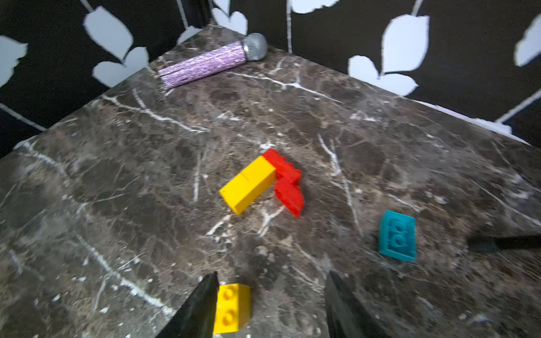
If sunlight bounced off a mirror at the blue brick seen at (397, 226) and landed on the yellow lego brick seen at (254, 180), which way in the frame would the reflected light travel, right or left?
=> Left
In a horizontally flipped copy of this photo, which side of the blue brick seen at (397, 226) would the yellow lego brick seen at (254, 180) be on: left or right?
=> Right
